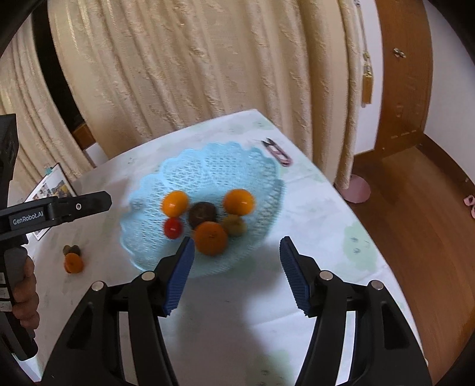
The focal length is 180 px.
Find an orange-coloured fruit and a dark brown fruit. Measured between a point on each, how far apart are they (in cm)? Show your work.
Orange-coloured fruit: at (210, 236), depth ≈ 19.4 cm
Dark brown fruit: at (202, 212), depth ≈ 22.7 cm
Difference across the image ≈ 2.7 cm
Depth difference = 22.7 − 19.4 = 3.3 cm
Distance = √(difference across the image² + depth difference²) = √(2.7² + 3.3²) = 4.3 cm
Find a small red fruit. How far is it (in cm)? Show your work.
Position in the image: (172, 227)
Edge pixels: (173, 217), (173, 239)
Size in pixels = 239 − 217 = 22 px
Physical size ≈ 2.9 cm
Depth = focal length × physical size / size in pixels = 180 × 2.9 / 22 = 23.7 cm
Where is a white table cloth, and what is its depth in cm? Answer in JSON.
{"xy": [238, 327], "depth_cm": 14.6}
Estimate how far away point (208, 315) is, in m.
0.16
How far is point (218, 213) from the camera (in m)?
0.25
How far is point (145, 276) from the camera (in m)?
0.07
